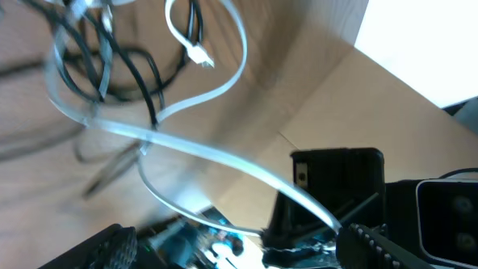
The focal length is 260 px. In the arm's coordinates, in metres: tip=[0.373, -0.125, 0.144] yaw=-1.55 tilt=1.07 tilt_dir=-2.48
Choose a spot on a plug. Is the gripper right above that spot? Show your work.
Plug: pixel (198, 53)
Spot straight below the gripper: (6, 14)
Error right in the image ≈ 0.104 m
Error up in the image ≈ -0.124 m
Image right, in the arm's axes = (cos(yaw), sin(yaw)) = (cos(-1.55), sin(-1.55)) = (0.021, -1.000)
Image up, in the arm's axes = (-sin(yaw), cos(yaw)) = (1.000, 0.021)
Move = error right * image right + error up * image up = 0.104 * (0.021, -1.000) + (-0.124) * (1.000, 0.021) = (-0.122, -0.107) m
Goal = tip + move = (0.373, -0.125) + (-0.122, -0.107) = (0.251, -0.232) m
Length of the move = sqrt((-0.122)^2 + (-0.107)^2) = 0.162 m
Lined up (within 0.02 m)? 0.162 >= 0.02, so no
